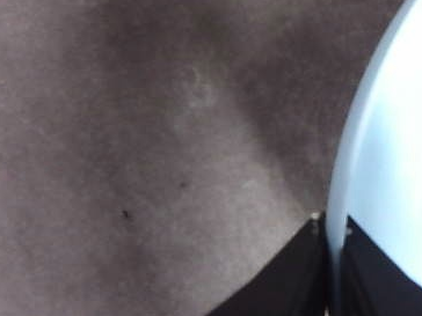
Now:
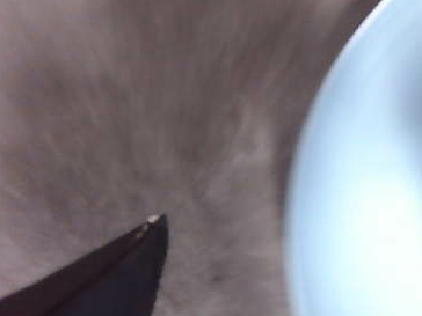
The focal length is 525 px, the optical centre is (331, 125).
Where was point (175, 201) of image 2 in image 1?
[152, 134]
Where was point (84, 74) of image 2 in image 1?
[88, 53]
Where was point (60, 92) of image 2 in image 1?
[72, 65]
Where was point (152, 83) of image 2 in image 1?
[134, 58]
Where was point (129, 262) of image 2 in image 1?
on the gripper
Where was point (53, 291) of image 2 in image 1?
on the gripper
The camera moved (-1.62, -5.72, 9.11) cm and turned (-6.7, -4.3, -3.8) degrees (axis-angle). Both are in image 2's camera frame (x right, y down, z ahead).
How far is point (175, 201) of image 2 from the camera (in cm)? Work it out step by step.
In image 1: (152, 134)
Lens distortion: small
Corrected for the turn = (152, 134) rotated by (6.7, 4.3, 3.8) degrees = (196, 63)
Shift in y = 63 − 201 = -138 px
Pixels from centre = 63 − 125 = -62 px
Depth = (focal length × move down − pixels from centre × move ahead) / shift = (525 × (-5.72) − (-62) × 9.11) / (-138) = (-3003 − (-564.82)) / (-138) = -2438.18 / (-138) = 17.7 cm
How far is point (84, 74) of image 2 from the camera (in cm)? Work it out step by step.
In image 1: (88, 53)
Lens distortion: small
Corrected for the turn = (88, 53) rotated by (6.7, 4.3, 3.8) degrees = (136, -22)
Shift in y = -22 − 74 = -96 px
Pixels from centre = -22 − 125 = -147 px
Depth = (focal length × move down − pixels from centre × move ahead) / shift = (525 × (-5.72) − (-147) × 9.11) / (-96) = (-3003 − (-1339.17)) / (-96) = -1663.83 / (-96) = 17.3 cm
